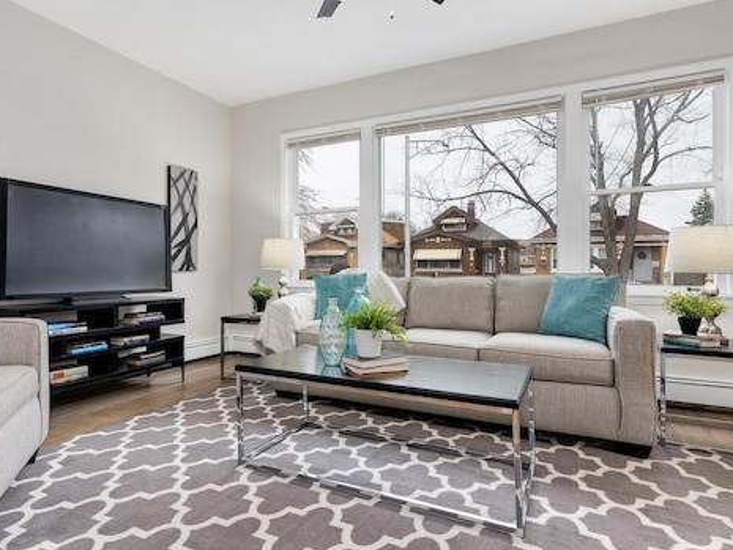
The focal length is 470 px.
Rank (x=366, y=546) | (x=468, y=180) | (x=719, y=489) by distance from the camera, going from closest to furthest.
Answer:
(x=366, y=546) < (x=719, y=489) < (x=468, y=180)

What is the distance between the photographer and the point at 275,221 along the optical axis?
15.2ft

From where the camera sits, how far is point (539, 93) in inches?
142

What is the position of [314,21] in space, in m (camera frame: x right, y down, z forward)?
(-0.37, -1.76, 3.23)

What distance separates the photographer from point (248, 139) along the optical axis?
4.75m

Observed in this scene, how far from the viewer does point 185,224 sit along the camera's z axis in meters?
4.23

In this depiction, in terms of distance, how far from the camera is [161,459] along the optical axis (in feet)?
7.00

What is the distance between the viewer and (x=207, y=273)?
453 cm

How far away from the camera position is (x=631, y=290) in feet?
11.2

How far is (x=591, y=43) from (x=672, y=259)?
1.71 metres

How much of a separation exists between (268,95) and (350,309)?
8.99 feet

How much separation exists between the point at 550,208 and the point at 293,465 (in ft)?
8.86

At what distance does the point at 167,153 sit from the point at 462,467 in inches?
139

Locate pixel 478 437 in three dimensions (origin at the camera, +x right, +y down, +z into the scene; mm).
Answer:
(582, 858, 2528)

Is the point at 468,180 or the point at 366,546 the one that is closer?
the point at 366,546

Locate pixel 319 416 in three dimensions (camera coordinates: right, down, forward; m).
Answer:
(-0.30, 0.86, 2.82)

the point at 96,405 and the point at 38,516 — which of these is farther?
the point at 96,405

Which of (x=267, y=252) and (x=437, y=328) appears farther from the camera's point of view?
(x=267, y=252)

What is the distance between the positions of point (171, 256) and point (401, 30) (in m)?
2.59

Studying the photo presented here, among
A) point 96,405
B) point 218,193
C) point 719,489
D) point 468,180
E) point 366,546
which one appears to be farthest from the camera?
point 218,193

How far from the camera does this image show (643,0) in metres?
3.13

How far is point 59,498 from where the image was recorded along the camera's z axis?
175 centimetres

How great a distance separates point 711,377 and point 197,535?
3.22 metres
